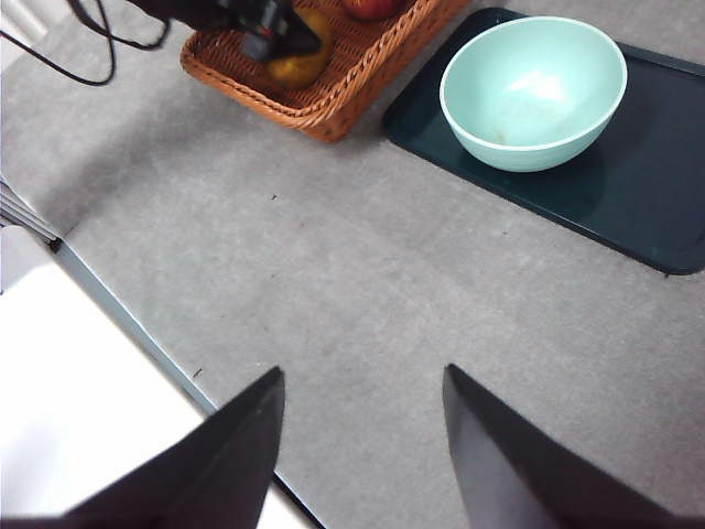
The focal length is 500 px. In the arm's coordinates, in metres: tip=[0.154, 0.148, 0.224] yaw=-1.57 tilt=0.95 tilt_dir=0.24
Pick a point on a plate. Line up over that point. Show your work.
Plate: pixel (650, 198)
Spot straight below the gripper: (468, 487)
Offset right in the picture ≈ 0.140 m
Offset up in the picture ≈ 0.175 m
Picture right, in the arm's axes = (cos(yaw), sin(yaw)) = (cos(-1.57), sin(-1.57)) = (0.001, -1.000)
Picture up, in the arm's axes = (-sin(yaw), cos(yaw)) = (1.000, 0.001)
Move = offset right × picture right + offset up × picture up = 0.140 × (0.001, -1.000) + 0.175 × (1.000, 0.001) = (0.175, -0.140) m
New position = tip + move = (0.154, 0.148) + (0.175, -0.140) = (0.329, 0.008) m
Length of the move = √(0.175² + (-0.140)²) = 0.224 m
Lined up before the move (within 0.02 m)? 0.224 ≥ 0.02, so no
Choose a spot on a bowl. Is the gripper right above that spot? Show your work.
Bowl: pixel (534, 93)
Spot straight below the gripper: (468, 487)
Offset right in the picture ≈ 0.083 m
Offset up in the picture ≈ 0.282 m
Picture right, in the arm's axes = (cos(yaw), sin(yaw)) = (cos(-1.57), sin(-1.57)) = (0.001, -1.000)
Picture up, in the arm's axes = (-sin(yaw), cos(yaw)) = (1.000, 0.001)
Move = offset right × picture right + offset up × picture up = 0.083 × (0.001, -1.000) + 0.282 × (1.000, 0.001) = (0.282, -0.083) m
New position = tip + move = (0.154, 0.148) + (0.282, -0.083) = (0.436, 0.065) m
Length of the move = √(0.282² + (-0.083)²) = 0.294 m
Lined up (within 0.02 m)? 0.294 ≥ 0.02, so no
